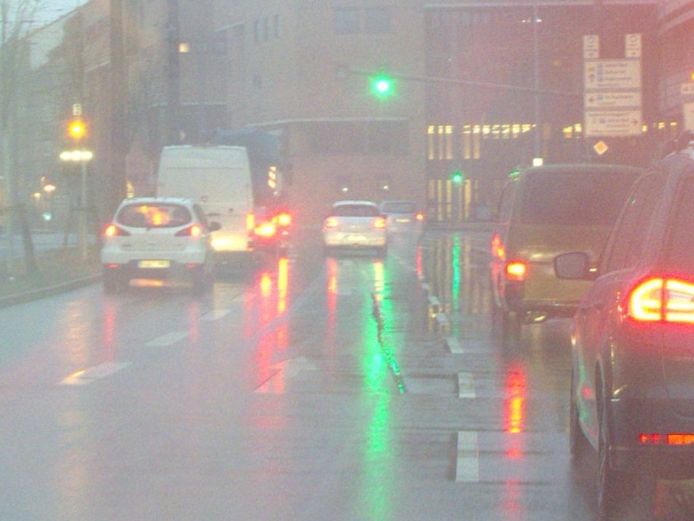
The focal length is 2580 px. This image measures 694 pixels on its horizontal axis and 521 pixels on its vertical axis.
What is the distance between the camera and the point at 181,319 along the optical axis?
137 ft

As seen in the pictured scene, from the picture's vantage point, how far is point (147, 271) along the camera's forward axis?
41.8m

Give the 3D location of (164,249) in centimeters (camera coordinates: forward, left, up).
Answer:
(4152, 293, 18)

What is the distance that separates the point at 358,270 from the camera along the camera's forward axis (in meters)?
69.0

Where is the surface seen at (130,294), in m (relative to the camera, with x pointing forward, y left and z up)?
(41.40, 3.47, -0.54)

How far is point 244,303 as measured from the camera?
48.9m

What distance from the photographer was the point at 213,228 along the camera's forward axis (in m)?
41.8

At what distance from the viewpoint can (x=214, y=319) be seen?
4153 cm

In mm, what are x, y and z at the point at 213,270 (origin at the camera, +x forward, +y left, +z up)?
(41479, 2146, -168)

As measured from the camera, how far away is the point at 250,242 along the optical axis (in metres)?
48.9

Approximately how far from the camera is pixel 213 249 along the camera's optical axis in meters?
41.6

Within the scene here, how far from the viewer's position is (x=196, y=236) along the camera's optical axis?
136 ft
